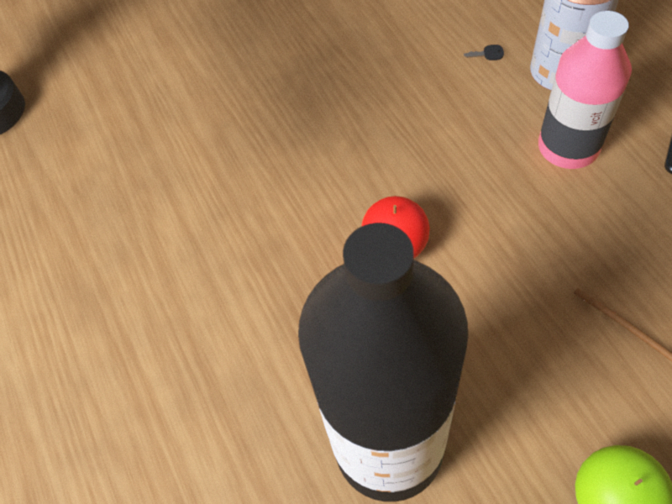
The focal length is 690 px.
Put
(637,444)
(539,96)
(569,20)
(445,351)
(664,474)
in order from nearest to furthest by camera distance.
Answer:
1. (445,351)
2. (664,474)
3. (637,444)
4. (569,20)
5. (539,96)

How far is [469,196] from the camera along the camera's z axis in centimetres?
67.4

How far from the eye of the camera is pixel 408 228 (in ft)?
1.969

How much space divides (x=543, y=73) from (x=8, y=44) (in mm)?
624

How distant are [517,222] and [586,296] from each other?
9.6cm

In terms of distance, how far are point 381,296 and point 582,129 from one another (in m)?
0.414

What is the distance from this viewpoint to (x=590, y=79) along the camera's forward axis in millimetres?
585

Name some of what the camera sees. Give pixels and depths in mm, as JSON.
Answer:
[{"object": "key", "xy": [488, 53], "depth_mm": 762}, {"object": "bottle", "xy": [586, 93], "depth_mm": 593}]

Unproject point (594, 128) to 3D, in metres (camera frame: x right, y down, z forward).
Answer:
(0.234, -0.111, 0.629)

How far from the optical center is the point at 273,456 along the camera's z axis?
0.563 metres

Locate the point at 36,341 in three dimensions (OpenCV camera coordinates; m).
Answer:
(-0.273, 0.082, 0.633)

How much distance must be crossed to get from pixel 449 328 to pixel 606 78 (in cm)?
35.0

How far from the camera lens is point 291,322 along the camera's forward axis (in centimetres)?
62.2

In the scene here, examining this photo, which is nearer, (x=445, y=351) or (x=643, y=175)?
(x=445, y=351)

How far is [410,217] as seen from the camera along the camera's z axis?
0.603 meters

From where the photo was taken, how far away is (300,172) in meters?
0.705

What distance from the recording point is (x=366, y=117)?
0.735 m

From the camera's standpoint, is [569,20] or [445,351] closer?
[445,351]
